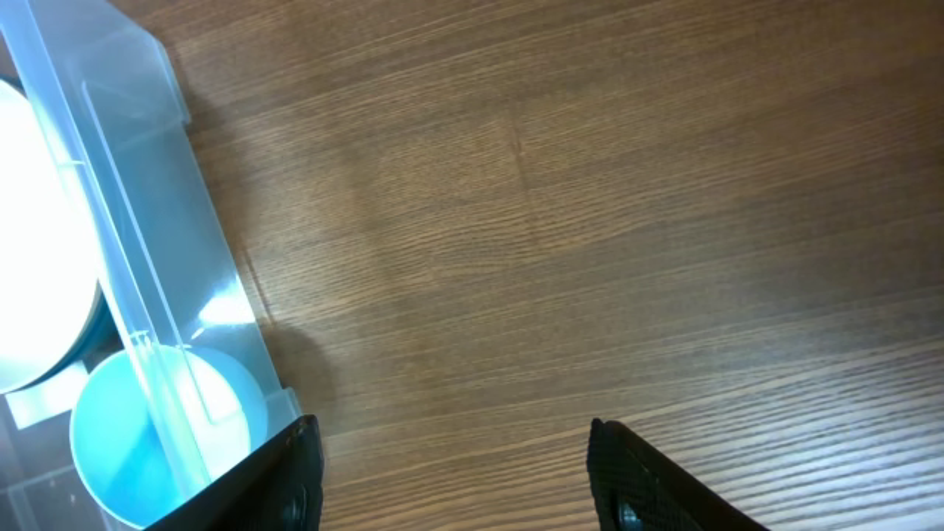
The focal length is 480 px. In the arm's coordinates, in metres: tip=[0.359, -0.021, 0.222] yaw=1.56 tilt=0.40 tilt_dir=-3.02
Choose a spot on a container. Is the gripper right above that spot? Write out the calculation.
Container: pixel (90, 61)
Going straight down, the gripper lands at: (488, 304)
Error right in the picture: about -0.207 m
Error up in the picture: about 0.135 m
Picture right, in the arm's axes = (cos(yaw), sin(yaw)) = (cos(1.56), sin(1.56)) = (0.011, 1.000)
Picture up, in the arm's axes = (-sin(yaw), cos(yaw)) = (-1.000, 0.011)
Move = error right * picture right + error up * picture up = -0.207 * (0.011, 1.000) + 0.135 * (-1.000, 0.011) = (-0.137, -0.206) m
New position = tip + move = (0.359, -0.021) + (-0.137, -0.206) = (0.222, -0.227) m
Length of the move = sqrt((-0.137)^2 + (-0.206)^2) = 0.247 m
Lined up (within 0.02 m)? 0.247 >= 0.02, so no
